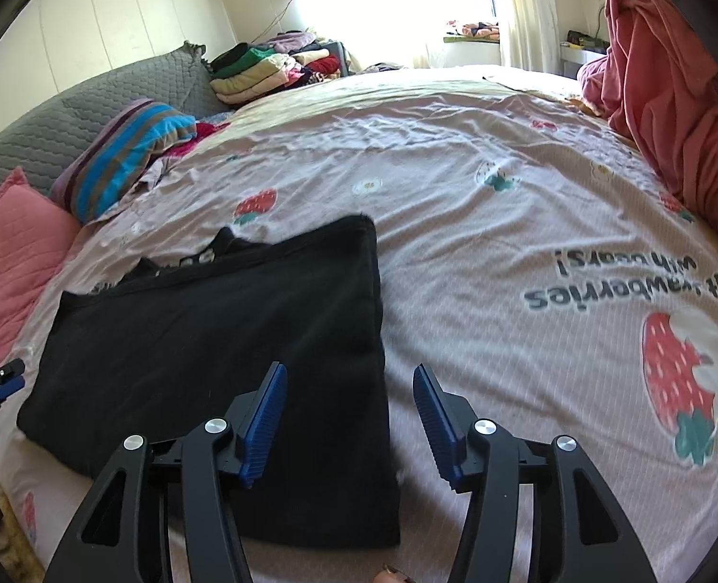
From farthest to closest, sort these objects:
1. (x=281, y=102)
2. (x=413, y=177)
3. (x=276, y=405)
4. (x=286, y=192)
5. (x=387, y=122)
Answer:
(x=281, y=102)
(x=387, y=122)
(x=286, y=192)
(x=413, y=177)
(x=276, y=405)

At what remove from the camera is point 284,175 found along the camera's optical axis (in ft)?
1.257

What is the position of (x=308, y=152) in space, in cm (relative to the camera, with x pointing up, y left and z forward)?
(22.2, 7.9, 42.4)

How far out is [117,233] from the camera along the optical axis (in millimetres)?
426

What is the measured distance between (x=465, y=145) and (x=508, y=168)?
82 millimetres

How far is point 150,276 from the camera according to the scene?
27.3 centimetres

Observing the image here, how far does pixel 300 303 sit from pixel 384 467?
10.9 cm

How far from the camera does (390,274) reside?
0.213 m

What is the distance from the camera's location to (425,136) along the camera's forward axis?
38.0 cm

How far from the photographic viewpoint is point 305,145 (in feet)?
1.483

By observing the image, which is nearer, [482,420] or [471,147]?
[482,420]

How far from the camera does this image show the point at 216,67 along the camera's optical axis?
4.213ft

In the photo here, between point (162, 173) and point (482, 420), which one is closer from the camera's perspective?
point (482, 420)

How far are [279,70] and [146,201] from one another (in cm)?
138.6

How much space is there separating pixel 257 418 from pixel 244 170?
465 millimetres

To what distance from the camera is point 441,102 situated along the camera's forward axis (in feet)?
1.545

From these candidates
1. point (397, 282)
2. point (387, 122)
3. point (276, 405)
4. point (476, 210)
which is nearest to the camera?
point (276, 405)

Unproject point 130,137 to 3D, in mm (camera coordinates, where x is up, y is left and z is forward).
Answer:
(492, 710, 606)

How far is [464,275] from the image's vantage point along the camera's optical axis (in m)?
0.197

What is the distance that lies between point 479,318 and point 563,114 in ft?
1.775

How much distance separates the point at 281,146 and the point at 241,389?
46.4 cm

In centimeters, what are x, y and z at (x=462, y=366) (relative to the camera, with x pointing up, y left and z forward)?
(-4.1, -5.7, 14.9)
